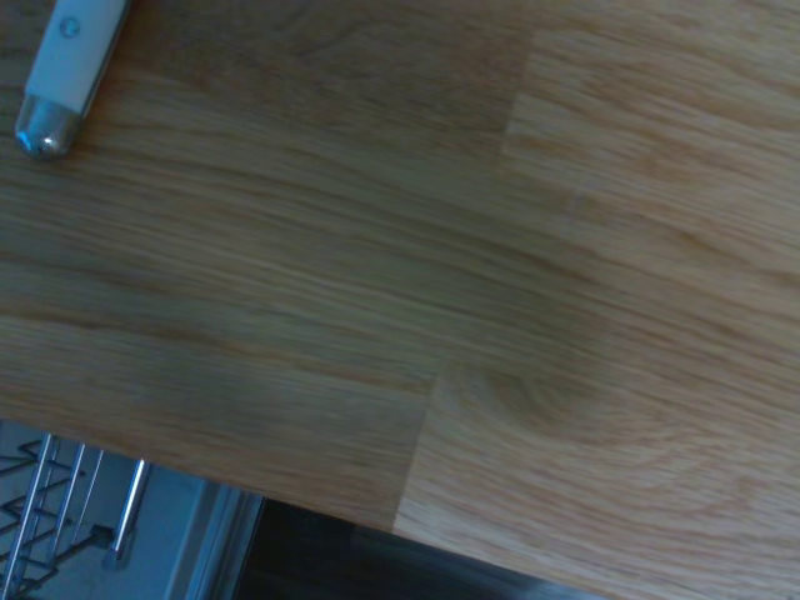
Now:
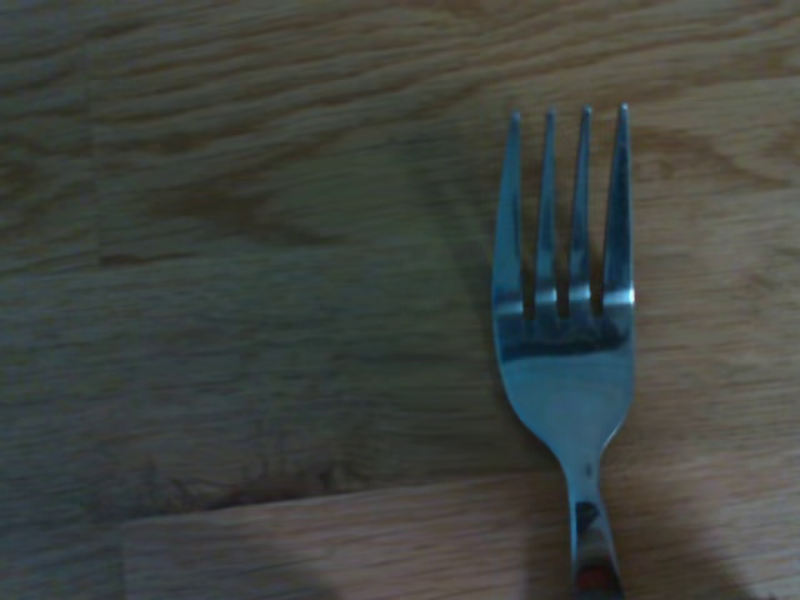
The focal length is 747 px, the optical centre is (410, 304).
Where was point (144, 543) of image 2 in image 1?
out of view
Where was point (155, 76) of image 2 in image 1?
out of view
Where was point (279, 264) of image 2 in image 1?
out of view
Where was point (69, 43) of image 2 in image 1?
out of view
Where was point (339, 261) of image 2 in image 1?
out of view
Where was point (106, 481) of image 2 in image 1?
out of view
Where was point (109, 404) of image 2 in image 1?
out of view
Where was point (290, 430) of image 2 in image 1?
out of view
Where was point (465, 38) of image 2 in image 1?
out of view
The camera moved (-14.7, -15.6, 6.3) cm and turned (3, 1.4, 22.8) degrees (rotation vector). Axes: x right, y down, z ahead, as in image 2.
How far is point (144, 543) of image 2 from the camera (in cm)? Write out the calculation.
Same point in image 1: out of view, so can't triangulate
Depth: about 14.7 cm
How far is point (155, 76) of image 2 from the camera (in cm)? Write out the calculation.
Same point in image 1: out of view, so can't triangulate
Depth: about 15.8 cm
